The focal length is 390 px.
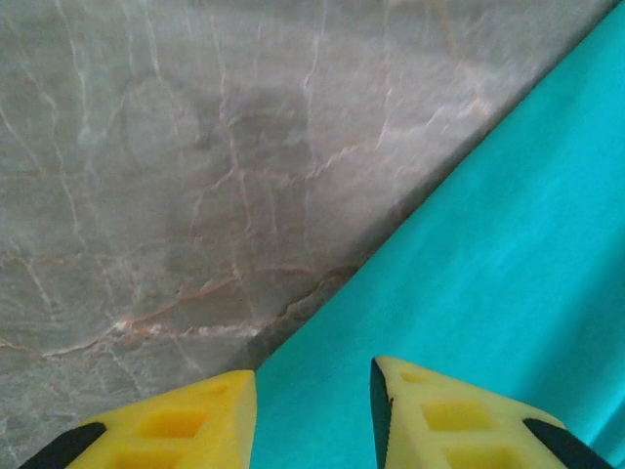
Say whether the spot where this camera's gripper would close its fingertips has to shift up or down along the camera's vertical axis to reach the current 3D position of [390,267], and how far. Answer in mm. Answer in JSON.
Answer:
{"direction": "up", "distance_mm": 25}

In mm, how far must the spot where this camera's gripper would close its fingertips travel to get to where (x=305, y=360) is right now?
27

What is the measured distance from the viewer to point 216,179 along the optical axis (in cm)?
10.7

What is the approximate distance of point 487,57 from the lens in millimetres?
108

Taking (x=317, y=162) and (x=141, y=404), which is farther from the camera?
(x=317, y=162)

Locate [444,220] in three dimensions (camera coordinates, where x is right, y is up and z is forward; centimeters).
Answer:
(4.2, 0.5, 11.6)

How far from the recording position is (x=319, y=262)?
117 millimetres

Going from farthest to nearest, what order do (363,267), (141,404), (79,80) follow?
(363,267)
(79,80)
(141,404)

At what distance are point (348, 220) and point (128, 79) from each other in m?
0.07

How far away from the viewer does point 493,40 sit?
0.11 m

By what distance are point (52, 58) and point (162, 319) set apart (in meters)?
0.07

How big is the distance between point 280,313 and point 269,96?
0.06 m

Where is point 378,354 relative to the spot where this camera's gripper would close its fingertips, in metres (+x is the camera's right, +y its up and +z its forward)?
(0.021, -0.003, 0.029)

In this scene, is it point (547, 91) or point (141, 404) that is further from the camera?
point (547, 91)

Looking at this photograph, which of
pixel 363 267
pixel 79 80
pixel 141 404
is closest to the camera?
pixel 141 404

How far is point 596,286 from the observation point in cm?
13.2

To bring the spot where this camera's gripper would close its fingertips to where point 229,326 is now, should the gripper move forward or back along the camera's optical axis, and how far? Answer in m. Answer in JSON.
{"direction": "forward", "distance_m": 0.025}

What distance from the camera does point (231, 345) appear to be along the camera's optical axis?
0.12m

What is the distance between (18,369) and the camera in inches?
4.46

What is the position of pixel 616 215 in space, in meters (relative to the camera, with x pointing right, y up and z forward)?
(0.100, 0.006, 0.124)

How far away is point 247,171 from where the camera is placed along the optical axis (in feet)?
0.35

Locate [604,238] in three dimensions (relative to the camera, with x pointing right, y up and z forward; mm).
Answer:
(99, -1, 127)

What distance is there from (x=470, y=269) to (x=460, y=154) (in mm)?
36

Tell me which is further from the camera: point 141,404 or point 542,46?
point 542,46

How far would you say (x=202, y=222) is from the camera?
4.31 inches

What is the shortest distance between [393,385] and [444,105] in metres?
0.08
